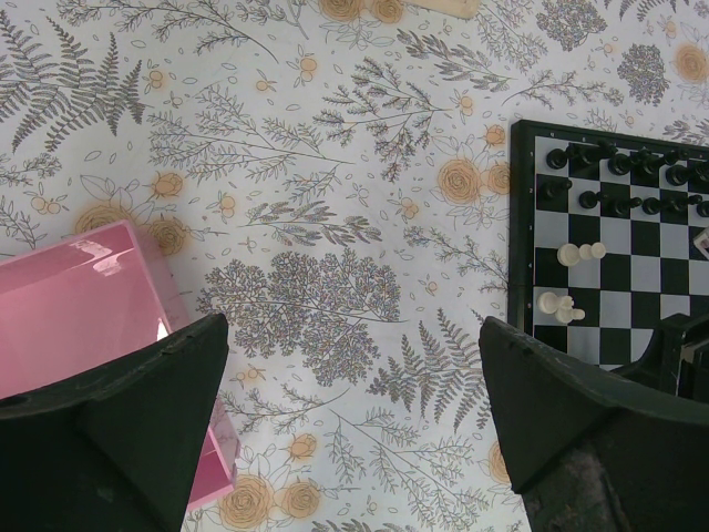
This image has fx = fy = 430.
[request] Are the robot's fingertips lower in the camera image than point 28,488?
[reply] No.
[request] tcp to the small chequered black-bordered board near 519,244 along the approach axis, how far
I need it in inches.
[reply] 6.6 in along the approach axis.
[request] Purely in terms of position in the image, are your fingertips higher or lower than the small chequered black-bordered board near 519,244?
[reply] The fingertips are lower in the image.
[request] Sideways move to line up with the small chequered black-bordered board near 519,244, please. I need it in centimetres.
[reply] It comes to 13.7 cm right.
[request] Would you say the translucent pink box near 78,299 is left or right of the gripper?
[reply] That's left.
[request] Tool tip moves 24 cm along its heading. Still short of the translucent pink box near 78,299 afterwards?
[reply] no
